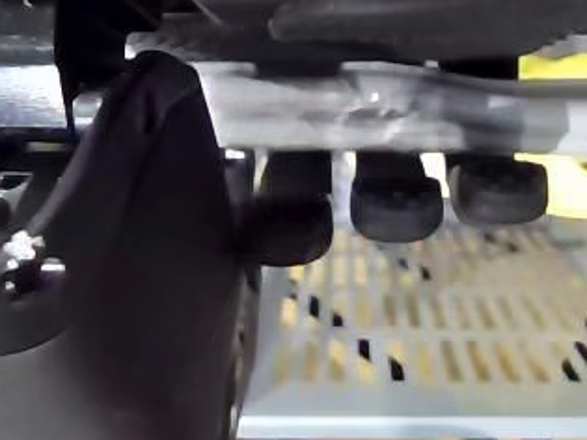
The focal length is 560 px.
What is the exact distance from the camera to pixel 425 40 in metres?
0.067

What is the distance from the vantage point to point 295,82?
9.5 centimetres

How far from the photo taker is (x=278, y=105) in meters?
0.096

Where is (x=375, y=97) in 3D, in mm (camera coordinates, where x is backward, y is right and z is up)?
(-94, 14, 21)

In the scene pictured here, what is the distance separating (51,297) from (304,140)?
6.0cm

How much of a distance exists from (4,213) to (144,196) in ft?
0.041

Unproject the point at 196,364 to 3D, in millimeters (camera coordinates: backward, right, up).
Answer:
(-75, -12, -18)

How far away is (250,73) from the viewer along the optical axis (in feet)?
0.311

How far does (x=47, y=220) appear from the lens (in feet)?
0.151

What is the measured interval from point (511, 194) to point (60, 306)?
8.5 centimetres

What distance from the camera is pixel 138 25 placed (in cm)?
7.1

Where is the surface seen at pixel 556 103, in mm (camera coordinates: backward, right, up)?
(-98, 46, 20)

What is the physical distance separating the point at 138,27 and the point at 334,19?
28mm

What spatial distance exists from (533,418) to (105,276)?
0.238 metres

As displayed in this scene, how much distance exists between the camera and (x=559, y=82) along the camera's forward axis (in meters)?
0.099

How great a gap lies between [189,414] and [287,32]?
0.161ft

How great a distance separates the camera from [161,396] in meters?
0.067

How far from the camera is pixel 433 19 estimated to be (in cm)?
6.1
